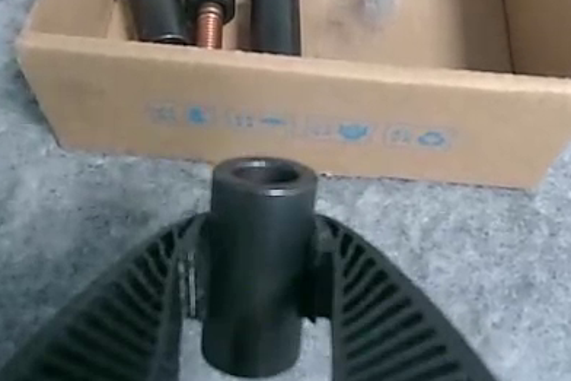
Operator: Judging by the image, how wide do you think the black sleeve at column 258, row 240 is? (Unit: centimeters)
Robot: I'd estimate 2.1 centimeters.
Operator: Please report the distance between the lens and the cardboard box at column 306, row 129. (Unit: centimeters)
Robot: Roughly 18.6 centimeters.
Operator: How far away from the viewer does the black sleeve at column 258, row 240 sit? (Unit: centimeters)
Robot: It's 11.4 centimeters away.
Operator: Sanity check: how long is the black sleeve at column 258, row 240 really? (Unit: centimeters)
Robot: About 4.0 centimeters.
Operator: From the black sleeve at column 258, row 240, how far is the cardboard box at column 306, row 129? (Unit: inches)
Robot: Just about 3.0 inches.
